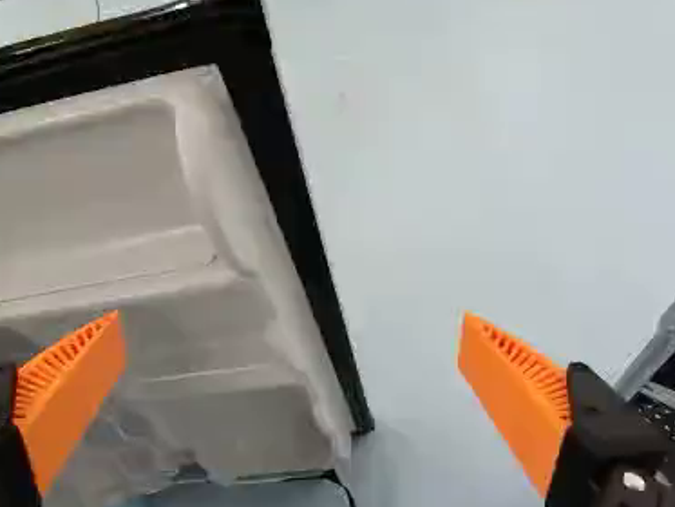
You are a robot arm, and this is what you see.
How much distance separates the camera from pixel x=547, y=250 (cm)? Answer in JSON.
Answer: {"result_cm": 106.8}
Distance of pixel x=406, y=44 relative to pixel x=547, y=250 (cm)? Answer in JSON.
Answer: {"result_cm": 113.1}
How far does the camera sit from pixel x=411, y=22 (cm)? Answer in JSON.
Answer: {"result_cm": 188.4}
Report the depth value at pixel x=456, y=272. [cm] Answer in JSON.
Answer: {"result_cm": 105.6}
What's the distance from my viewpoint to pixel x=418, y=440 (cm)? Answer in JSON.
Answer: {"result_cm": 82.5}
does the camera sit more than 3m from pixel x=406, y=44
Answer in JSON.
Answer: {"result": false}
